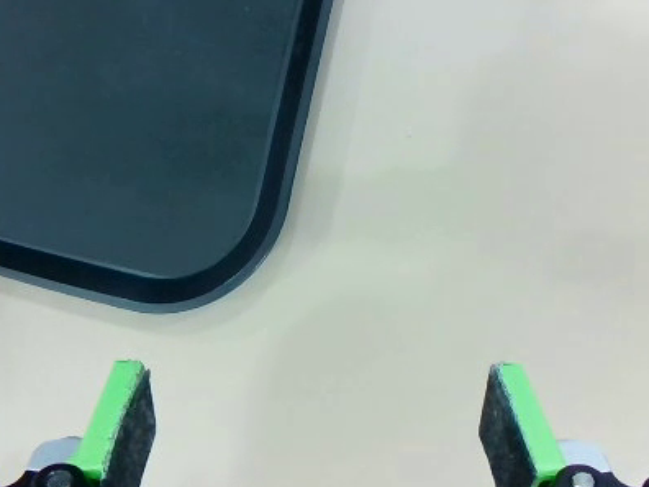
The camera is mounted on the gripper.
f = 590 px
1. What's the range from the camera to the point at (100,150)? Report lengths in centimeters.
26.5
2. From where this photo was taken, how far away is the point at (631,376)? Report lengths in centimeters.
29.5
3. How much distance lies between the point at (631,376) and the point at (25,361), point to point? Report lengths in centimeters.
32.4
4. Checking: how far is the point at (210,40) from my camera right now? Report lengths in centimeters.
26.6
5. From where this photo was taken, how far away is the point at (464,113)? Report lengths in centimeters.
27.9
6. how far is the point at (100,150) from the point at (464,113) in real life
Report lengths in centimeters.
17.7
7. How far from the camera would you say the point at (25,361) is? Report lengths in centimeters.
27.2
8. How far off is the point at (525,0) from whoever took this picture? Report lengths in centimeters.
27.8
